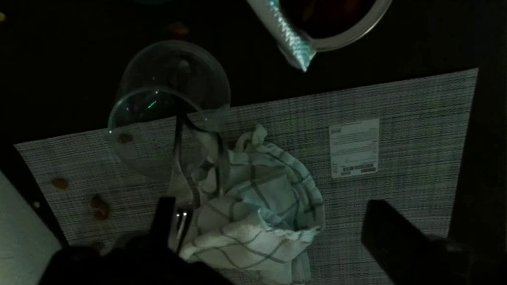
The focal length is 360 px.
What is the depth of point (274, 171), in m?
0.344
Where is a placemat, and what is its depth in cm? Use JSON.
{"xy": [421, 106], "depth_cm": 32.2}
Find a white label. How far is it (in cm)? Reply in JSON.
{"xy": [353, 136], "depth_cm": 34.4}
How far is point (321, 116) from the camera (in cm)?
33.7
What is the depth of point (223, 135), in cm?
35.7
